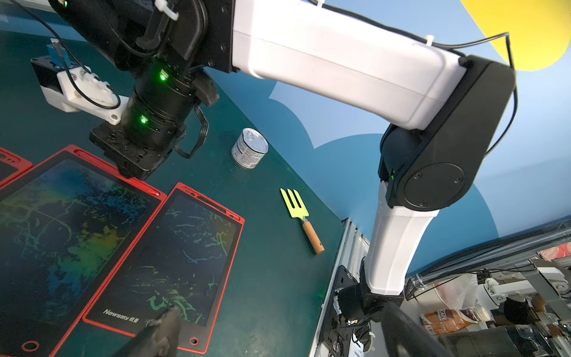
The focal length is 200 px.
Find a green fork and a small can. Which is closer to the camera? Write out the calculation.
Green fork: at (298, 211), depth ≈ 52.5 cm
Small can: at (250, 146), depth ≈ 45.1 cm
Compare the depths: 45.1 < 52.5
Closer to the camera: small can
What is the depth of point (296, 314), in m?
0.373
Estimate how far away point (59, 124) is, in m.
0.294
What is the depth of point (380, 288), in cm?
32.2
